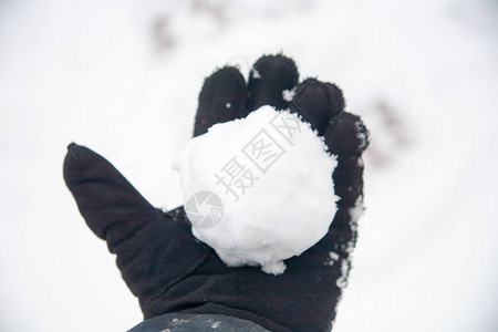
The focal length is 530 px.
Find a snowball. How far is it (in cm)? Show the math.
Pixel: (258, 188)
Edges: (229, 122), (289, 257)
Apparent span = √((289 − 229)² + (257 − 122)²) = 148 px
Physical span ≈ 8.5 cm
Depth = focal length × physical span ÷ apparent span = 530 × 8.5 ÷ 148 = 30.4 cm
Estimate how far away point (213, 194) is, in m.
0.303
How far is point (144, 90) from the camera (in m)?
0.422
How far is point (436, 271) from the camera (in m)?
0.381
